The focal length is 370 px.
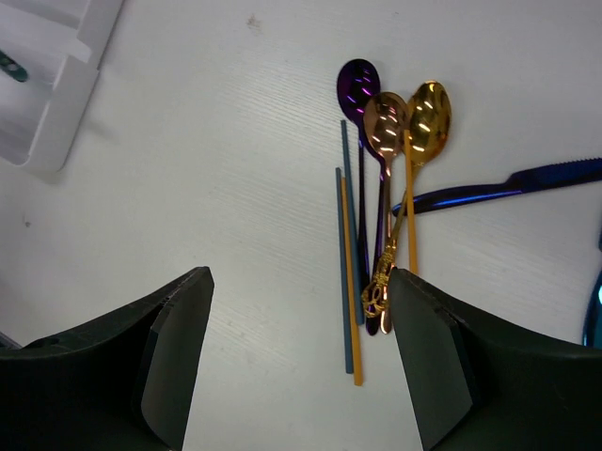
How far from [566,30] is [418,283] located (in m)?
0.306

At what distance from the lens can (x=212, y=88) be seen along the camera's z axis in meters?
0.381

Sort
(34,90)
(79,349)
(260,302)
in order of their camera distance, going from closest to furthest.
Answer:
(79,349) → (260,302) → (34,90)

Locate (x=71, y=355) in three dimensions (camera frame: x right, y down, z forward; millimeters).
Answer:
(-38, 22, 62)

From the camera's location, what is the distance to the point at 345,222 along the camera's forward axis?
0.335 meters

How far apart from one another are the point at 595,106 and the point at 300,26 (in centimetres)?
26.1

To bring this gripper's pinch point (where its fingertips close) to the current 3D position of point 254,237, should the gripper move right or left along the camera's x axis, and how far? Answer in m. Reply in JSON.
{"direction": "left", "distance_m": 0.042}

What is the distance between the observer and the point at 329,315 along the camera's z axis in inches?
13.29

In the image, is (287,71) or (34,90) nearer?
(287,71)

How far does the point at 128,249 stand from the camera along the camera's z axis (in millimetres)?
401

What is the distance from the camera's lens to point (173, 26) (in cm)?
39.7

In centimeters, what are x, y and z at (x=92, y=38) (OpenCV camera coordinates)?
(-22.3, -20.2, 39.9)

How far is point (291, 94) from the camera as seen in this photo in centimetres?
35.7

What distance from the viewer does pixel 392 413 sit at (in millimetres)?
319

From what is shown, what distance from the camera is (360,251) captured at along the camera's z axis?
331mm

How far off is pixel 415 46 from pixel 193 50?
8.85 inches

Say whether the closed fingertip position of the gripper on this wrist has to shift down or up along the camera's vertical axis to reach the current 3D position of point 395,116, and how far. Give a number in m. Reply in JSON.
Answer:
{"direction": "up", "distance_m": 0.109}

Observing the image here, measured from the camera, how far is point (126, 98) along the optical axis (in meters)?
0.409

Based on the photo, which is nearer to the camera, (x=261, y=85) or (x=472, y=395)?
(x=472, y=395)

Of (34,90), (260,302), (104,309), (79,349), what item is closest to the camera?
(79,349)

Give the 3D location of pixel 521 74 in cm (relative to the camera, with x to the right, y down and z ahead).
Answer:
(18.5, -12.3, 30.2)

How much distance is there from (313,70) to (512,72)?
17.1 centimetres

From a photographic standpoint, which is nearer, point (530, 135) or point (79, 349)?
point (79, 349)

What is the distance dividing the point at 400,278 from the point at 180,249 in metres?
0.299

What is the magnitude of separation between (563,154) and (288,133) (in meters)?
0.232

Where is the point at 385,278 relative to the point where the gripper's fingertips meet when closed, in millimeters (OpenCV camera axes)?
(75, 26, 168)

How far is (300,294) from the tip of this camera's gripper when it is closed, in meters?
0.202
